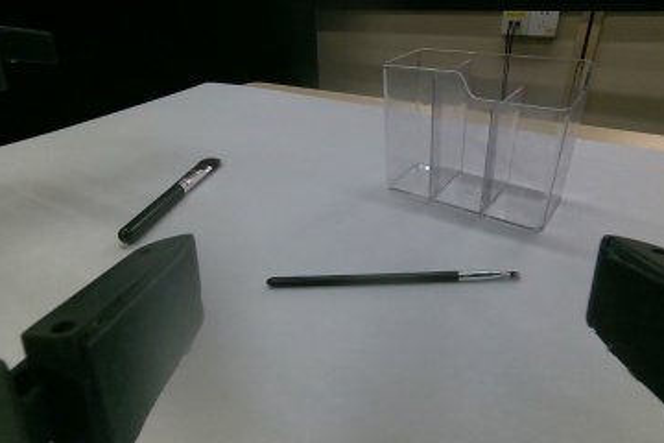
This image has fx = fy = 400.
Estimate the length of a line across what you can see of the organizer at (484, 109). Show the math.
True size ≈ 11.5 cm
Edge pixels: (453, 205), (491, 53)
Size in the image = √((491 - 453)² + (205 - 53)²) = 157 px
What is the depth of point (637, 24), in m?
1.174
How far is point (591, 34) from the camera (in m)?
1.239
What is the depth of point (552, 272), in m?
0.236
